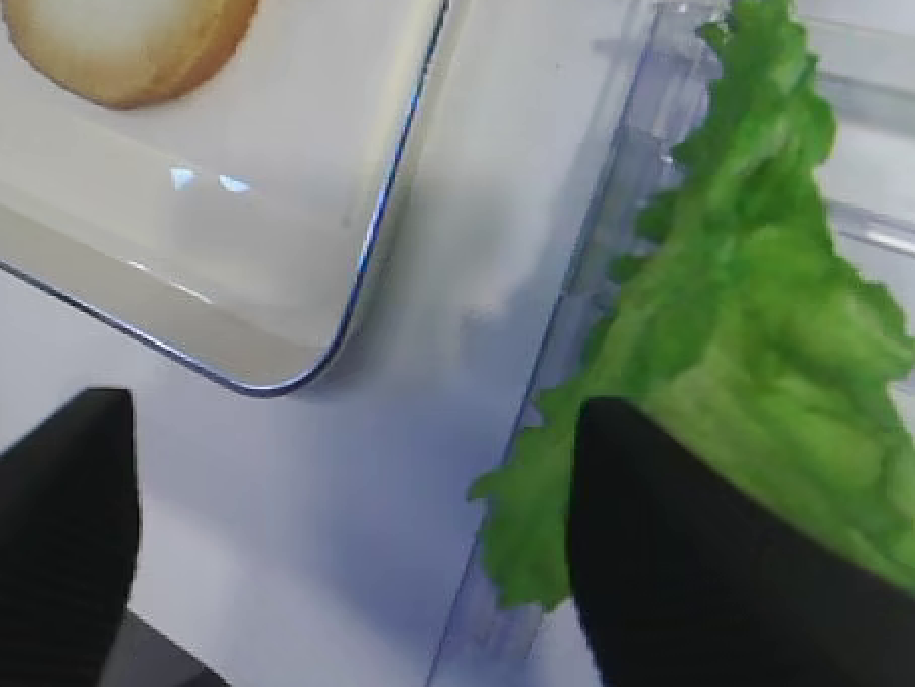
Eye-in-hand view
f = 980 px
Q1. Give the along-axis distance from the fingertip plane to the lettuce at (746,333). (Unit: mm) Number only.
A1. 30

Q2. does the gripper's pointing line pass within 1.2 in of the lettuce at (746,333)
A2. nope

